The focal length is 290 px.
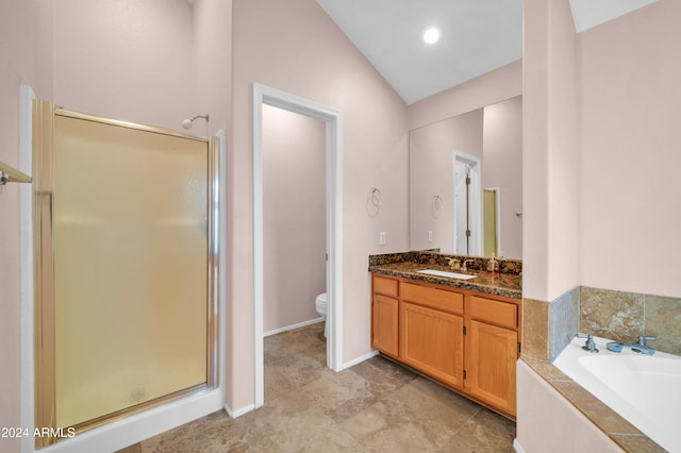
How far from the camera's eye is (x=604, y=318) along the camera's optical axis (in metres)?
1.73

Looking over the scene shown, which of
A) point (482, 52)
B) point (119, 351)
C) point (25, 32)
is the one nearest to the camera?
point (25, 32)

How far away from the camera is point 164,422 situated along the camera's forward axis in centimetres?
178

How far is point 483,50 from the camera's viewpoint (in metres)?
2.28

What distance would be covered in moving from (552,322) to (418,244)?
1558mm

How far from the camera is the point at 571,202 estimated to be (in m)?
1.70

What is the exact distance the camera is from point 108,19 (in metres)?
2.35

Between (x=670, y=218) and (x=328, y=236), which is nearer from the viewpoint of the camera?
(x=670, y=218)

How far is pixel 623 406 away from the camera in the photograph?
111 cm

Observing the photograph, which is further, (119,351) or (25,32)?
(119,351)

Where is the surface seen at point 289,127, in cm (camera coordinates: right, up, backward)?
(-62, 122, -352)

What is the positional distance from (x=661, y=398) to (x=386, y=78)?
2.88 meters

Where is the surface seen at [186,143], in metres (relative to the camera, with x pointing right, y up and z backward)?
(-1.04, 0.57, -1.94)

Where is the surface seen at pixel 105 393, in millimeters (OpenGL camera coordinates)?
(-1360, -971, -1661)

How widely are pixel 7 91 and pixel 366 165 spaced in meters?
2.18

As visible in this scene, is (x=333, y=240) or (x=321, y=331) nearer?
(x=333, y=240)

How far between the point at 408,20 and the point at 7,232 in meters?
2.78

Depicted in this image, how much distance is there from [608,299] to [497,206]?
0.97m

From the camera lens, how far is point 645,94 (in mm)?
1588

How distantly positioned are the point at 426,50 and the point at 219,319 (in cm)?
272

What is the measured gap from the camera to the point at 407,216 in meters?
3.02

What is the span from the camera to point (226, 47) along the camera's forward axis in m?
1.98

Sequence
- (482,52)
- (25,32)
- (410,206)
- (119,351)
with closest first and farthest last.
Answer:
(25,32), (119,351), (482,52), (410,206)
